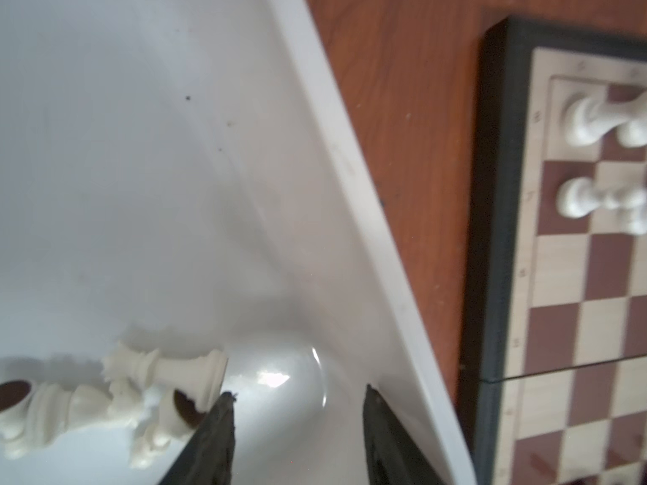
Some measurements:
### Which half, bottom or top, does the white pawn at (579, 198) occupy after the frame is given a three-quarter turn anticlockwise?
bottom

### If the white pawn at (579, 198) were knocked straight sideways toward the farther of the photo's left and right edges, which edge would it head for, right or left?
left

